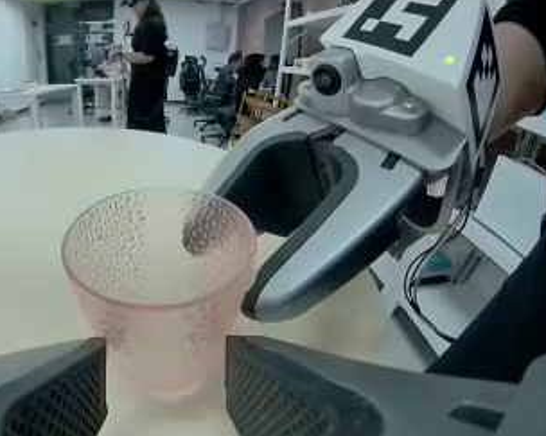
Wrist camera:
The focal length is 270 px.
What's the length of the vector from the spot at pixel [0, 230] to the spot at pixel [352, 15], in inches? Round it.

About 16 in apart.

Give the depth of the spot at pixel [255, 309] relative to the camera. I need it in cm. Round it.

The depth is 11 cm.

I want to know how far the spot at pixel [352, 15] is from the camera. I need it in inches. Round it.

I'd estimate 5 in.

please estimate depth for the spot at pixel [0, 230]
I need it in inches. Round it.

The depth is 9 in.

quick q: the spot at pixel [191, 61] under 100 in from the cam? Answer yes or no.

no

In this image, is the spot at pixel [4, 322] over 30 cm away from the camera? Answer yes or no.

no

